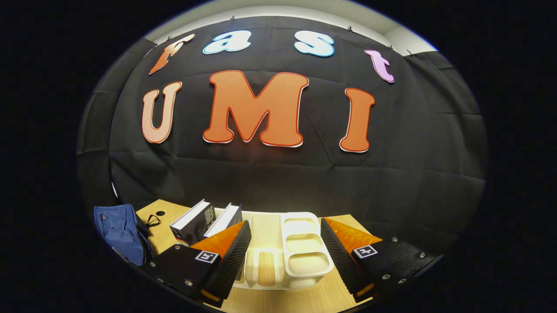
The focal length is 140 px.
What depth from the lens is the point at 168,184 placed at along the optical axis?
54.6 centimetres

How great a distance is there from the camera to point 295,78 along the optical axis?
422 mm

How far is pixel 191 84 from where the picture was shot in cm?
40.9

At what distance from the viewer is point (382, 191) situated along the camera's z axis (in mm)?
564

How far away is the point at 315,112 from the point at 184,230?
1.748 feet

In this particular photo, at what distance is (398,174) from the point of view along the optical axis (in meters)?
0.537

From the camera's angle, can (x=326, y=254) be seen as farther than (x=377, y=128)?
No

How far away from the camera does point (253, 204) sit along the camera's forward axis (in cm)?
56.6

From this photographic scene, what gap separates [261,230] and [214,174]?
311 mm

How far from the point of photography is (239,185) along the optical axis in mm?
536

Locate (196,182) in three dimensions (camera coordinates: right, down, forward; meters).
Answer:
(-0.368, 0.115, 0.530)

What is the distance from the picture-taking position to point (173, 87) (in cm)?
39.6

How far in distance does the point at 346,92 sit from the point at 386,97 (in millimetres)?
253

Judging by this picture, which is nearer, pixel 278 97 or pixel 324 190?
pixel 278 97

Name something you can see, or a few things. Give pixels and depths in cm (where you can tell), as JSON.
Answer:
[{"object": "bookshelf", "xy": [300, 252], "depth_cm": 23.2}, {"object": "tabletop", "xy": [278, 300]}]

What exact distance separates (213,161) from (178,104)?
324 millimetres

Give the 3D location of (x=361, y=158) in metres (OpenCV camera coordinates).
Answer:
(0.346, -0.007, 0.515)

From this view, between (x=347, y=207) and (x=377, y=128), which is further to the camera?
(x=347, y=207)
